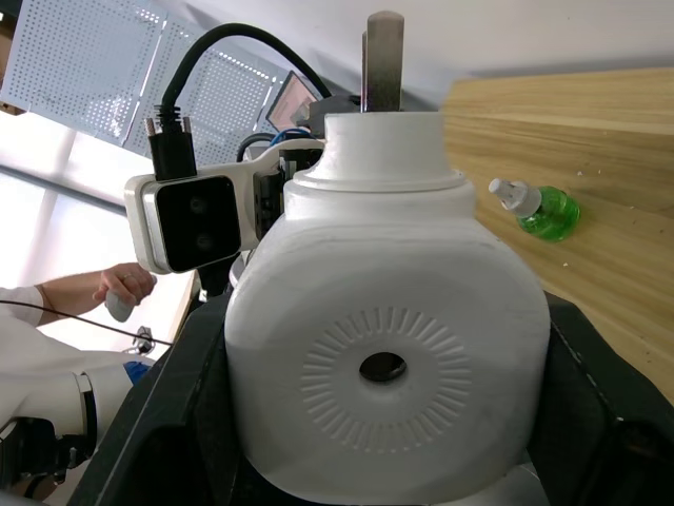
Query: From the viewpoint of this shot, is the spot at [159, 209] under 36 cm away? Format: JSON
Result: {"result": true}
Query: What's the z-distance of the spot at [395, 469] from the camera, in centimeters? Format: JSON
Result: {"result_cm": 7.6}
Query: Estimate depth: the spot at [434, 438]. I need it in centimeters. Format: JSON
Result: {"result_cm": 7.5}
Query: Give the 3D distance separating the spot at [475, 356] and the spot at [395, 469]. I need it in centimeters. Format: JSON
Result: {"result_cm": 2.7}
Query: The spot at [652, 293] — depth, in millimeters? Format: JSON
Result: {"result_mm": 279}
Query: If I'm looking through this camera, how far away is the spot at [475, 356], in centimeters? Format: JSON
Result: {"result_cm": 6.9}
